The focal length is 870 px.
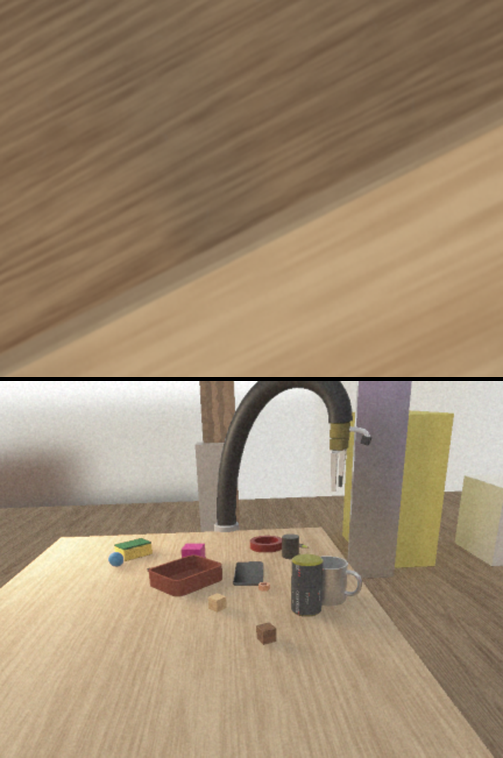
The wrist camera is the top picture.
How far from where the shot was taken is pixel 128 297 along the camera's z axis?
0.343 m

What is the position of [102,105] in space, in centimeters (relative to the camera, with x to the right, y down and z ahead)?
(-18.1, -10.1, 107.5)

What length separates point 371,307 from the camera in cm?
32.0

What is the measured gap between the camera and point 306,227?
1.031 feet

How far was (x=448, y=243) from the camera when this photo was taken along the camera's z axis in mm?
312

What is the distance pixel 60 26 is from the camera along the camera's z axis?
3.467 ft

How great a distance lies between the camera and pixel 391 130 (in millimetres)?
1058

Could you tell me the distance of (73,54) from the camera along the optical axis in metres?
1.063

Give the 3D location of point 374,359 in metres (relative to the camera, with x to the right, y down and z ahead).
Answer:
(0.046, 0.064, 0.325)

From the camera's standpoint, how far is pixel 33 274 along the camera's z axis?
1133 mm

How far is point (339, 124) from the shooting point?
3.479ft
